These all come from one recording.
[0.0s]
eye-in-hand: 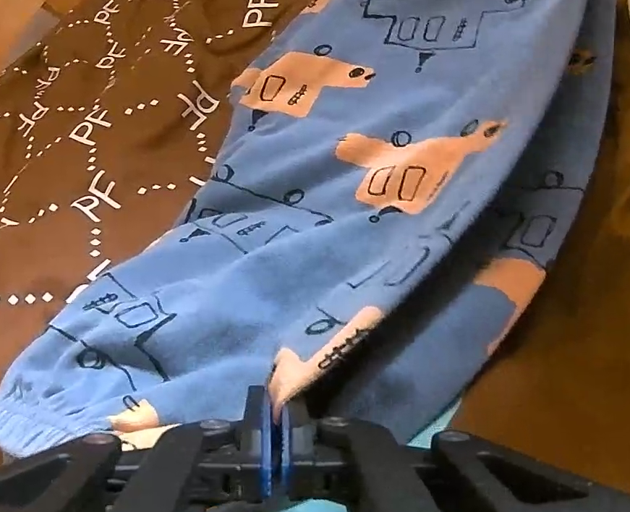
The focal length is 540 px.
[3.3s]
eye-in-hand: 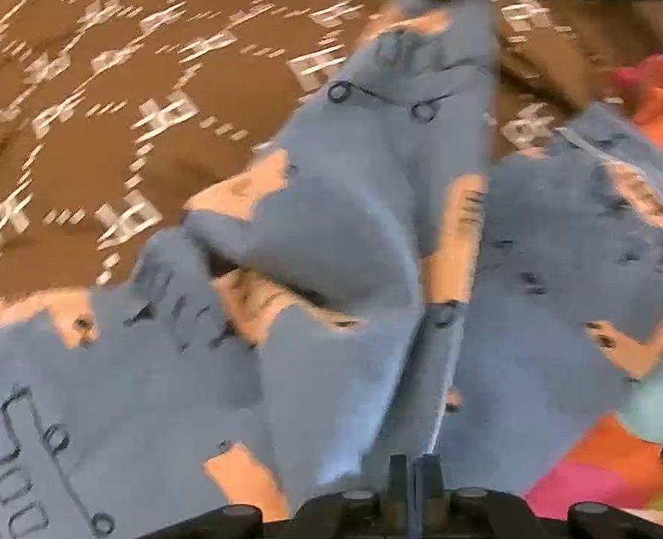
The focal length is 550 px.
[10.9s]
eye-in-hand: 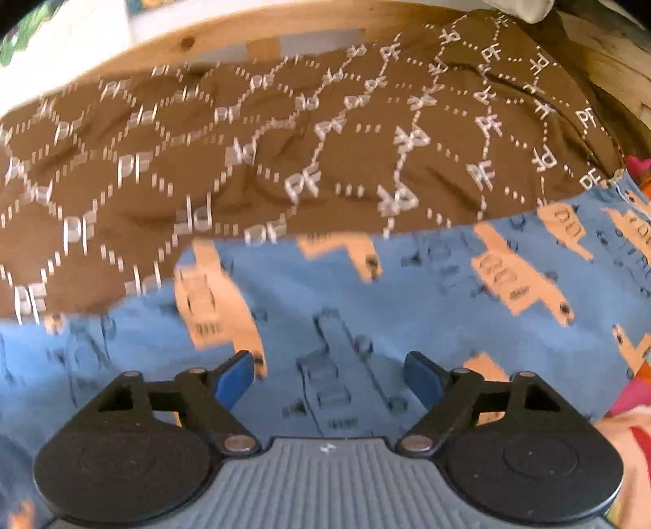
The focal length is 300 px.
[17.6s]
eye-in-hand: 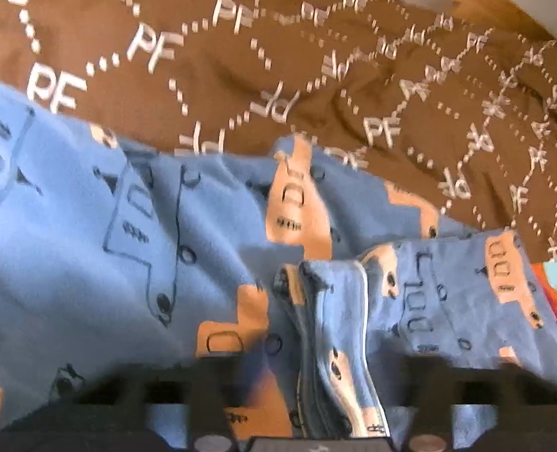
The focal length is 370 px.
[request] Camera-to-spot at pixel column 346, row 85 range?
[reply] Close to 292 mm.
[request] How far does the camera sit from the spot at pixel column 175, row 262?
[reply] That's 161 mm.
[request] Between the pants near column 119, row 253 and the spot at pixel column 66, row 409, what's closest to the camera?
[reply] I'd say the spot at pixel column 66, row 409.
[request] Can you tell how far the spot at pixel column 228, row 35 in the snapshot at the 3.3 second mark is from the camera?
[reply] That's 333 mm.
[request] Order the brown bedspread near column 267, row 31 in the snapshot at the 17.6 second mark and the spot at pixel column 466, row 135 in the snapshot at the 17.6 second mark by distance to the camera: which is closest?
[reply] It looks like the brown bedspread near column 267, row 31 in the snapshot at the 17.6 second mark is nearer.
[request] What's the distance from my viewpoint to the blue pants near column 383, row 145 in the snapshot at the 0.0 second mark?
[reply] Maybe 251 mm.
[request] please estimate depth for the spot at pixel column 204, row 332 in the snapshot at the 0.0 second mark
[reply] Somewhere near 190 mm.
